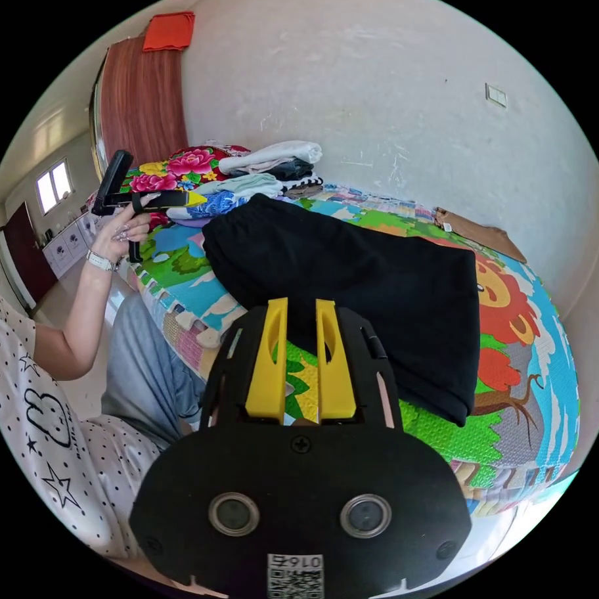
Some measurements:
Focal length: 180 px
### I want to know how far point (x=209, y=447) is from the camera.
0.041 m.

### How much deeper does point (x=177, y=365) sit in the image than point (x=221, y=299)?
0.220 m.

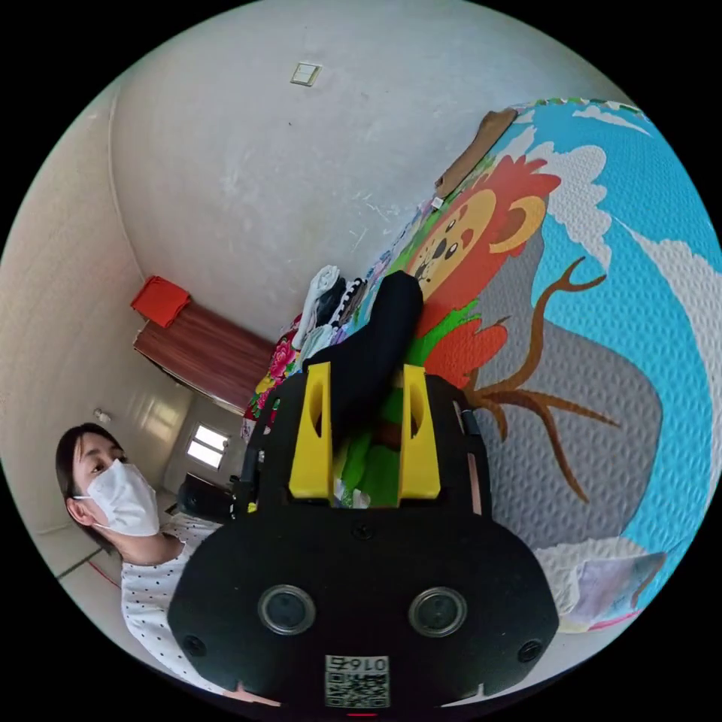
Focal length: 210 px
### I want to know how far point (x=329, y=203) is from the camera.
0.904 m.

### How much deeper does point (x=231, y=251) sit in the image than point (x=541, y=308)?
1.163 m.

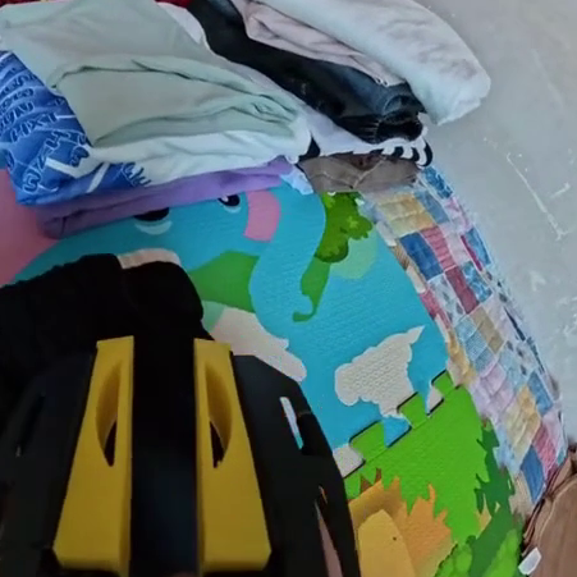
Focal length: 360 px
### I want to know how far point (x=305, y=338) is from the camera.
0.406 m.

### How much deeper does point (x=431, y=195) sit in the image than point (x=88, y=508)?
0.732 m.

